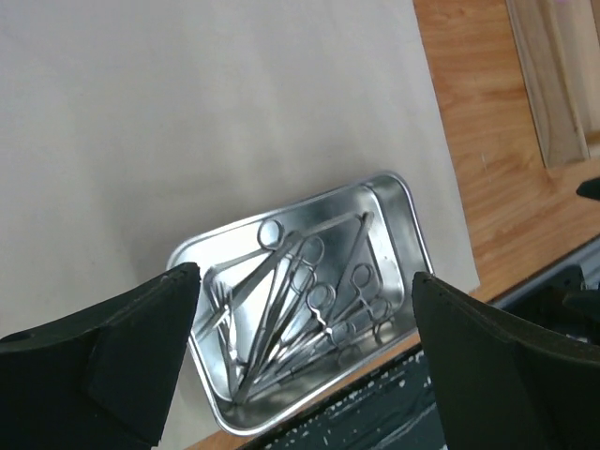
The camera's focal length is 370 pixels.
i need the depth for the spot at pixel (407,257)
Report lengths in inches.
15.3 inches
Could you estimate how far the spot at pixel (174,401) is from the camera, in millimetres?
294 millimetres
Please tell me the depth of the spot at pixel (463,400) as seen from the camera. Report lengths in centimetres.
9.8 centimetres
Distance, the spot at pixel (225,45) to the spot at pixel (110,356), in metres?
0.310 metres
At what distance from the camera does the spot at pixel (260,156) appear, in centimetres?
33.5 centimetres
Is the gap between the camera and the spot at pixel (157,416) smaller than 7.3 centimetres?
no
